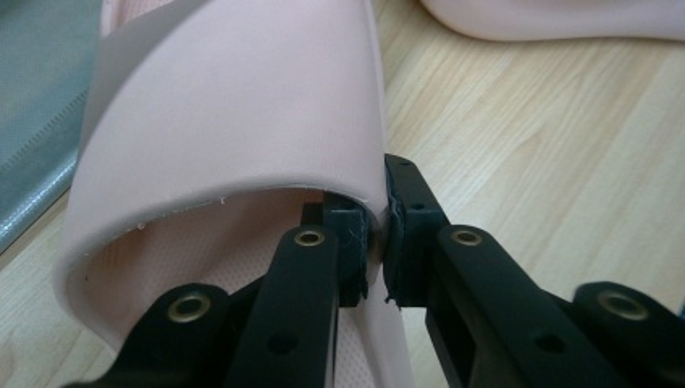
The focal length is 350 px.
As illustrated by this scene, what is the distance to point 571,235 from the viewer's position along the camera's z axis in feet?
0.632

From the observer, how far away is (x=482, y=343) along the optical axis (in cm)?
5.7

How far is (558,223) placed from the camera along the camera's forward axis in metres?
0.193

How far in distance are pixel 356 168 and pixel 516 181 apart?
0.135 m

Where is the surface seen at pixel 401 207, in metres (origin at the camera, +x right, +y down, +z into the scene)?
(0.015, 0.003, 0.090)

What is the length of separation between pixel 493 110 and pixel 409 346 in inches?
5.34

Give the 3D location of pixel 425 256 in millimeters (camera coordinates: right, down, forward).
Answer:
(20, 15, 86)

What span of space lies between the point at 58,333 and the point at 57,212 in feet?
0.174

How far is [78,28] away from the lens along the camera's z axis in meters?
0.172

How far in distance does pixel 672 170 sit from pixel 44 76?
13.62 inches

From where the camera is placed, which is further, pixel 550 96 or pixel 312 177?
pixel 550 96

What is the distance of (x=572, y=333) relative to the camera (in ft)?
0.174

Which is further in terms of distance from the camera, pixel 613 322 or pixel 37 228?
pixel 37 228

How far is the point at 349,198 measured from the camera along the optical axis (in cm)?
9.3

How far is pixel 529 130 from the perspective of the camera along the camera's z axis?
20.0 centimetres

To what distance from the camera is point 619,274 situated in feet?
0.634
